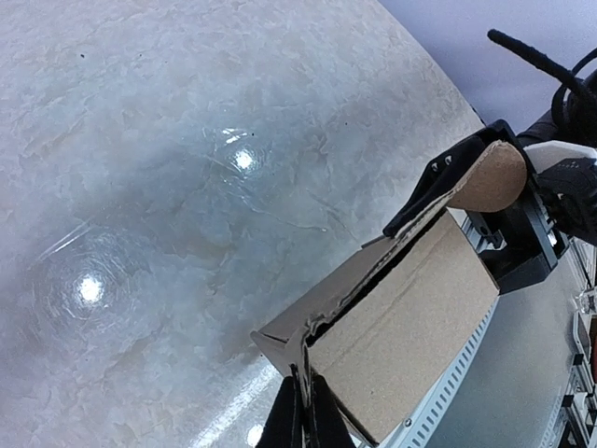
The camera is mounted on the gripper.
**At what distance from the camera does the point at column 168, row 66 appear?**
Estimated at 0.307 meters.

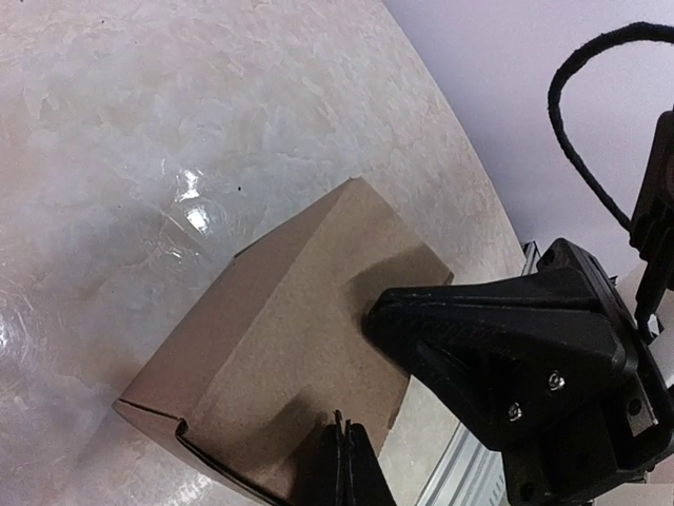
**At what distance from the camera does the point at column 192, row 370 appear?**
Estimated at 0.098 meters.

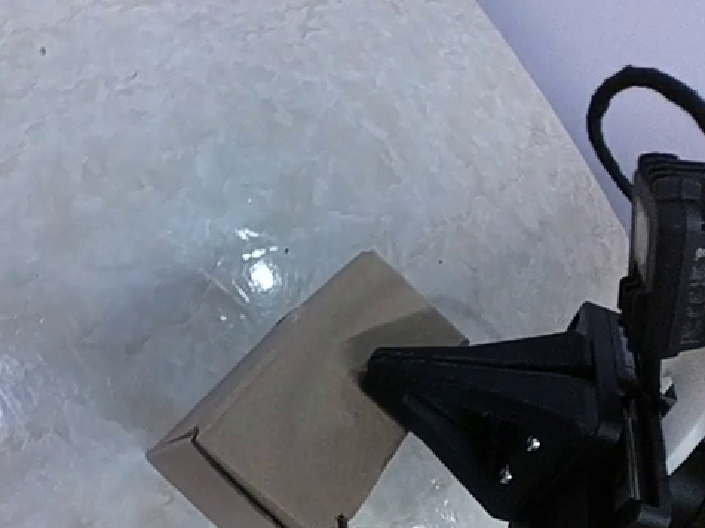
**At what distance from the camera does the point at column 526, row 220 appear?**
Estimated at 0.472 meters.

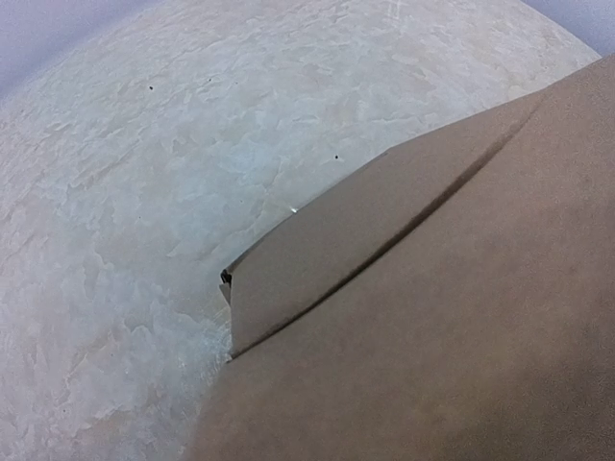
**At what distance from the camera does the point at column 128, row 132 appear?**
Estimated at 0.270 meters.

